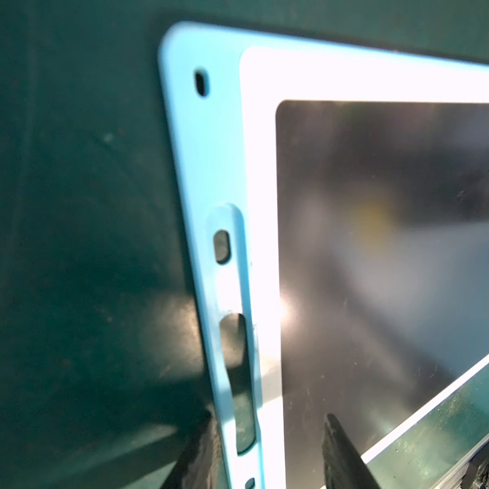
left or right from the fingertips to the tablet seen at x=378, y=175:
Right
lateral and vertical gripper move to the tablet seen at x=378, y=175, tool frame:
Right 4 centimeters, up 7 centimeters
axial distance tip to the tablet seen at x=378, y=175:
3 centimeters
